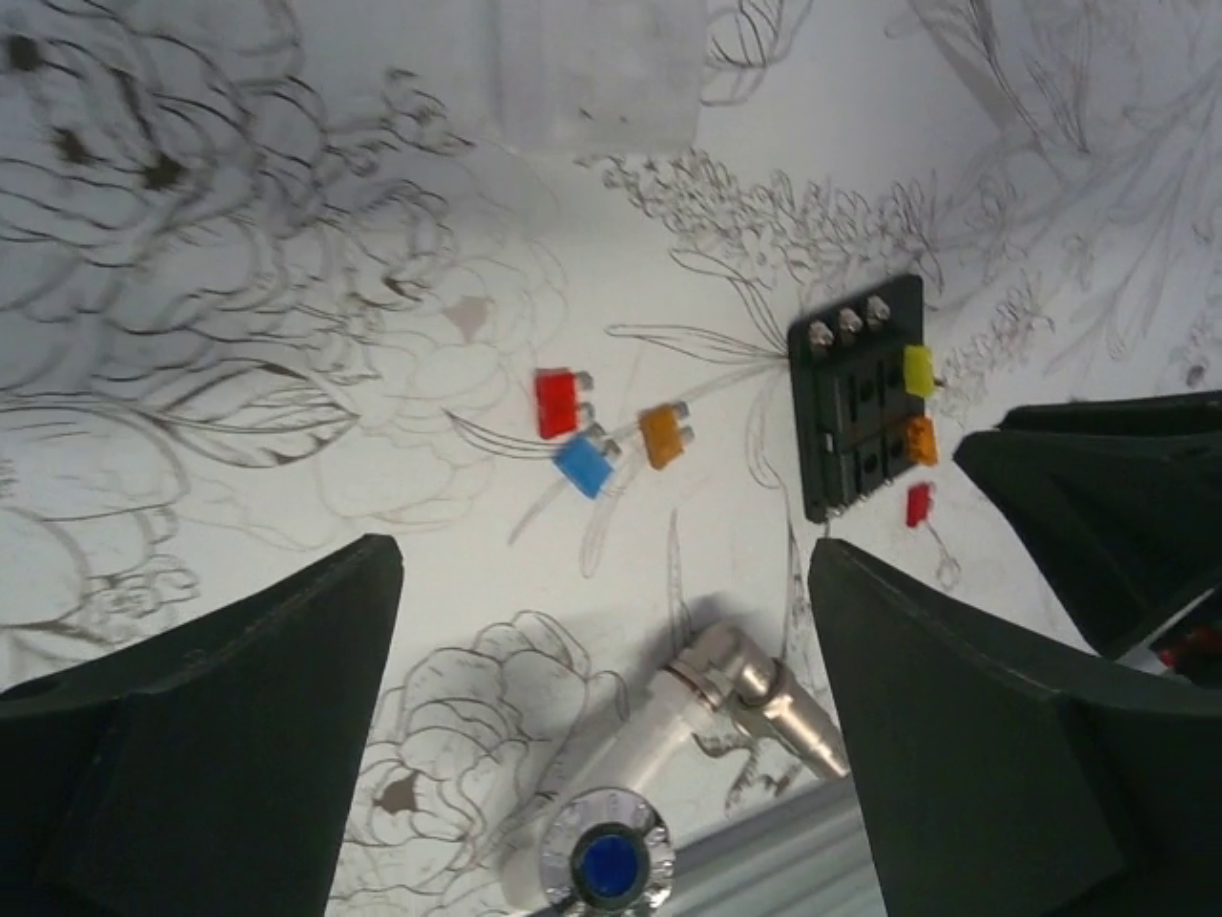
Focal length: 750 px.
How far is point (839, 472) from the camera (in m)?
0.283
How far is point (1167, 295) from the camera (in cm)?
41.9
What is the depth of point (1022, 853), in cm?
7.3
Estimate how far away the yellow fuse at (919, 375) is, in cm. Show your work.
Physical size: about 1.9 cm
Edges: (919, 346), (919, 396)
Size in pixels = 396 - 346 = 50 px
Depth = focal length * physical size / size in pixels = 750 * 1.9 / 50 = 28.5 cm
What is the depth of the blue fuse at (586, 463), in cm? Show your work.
Physical size: about 1.9 cm
Edges: (570, 480), (609, 441)
Size in pixels = sqrt((609 - 570)^2 + (480 - 441)^2) = 55 px
Depth = focal length * physical size / size in pixels = 750 * 1.9 / 55 = 25.9 cm
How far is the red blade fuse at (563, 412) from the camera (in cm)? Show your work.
Physical size: about 2.0 cm
Edges: (562, 370), (565, 435)
Size in pixels = sqrt((565 - 562)^2 + (435 - 370)^2) = 65 px
Depth = focal length * physical size / size in pixels = 750 * 2.0 / 65 = 23.1 cm
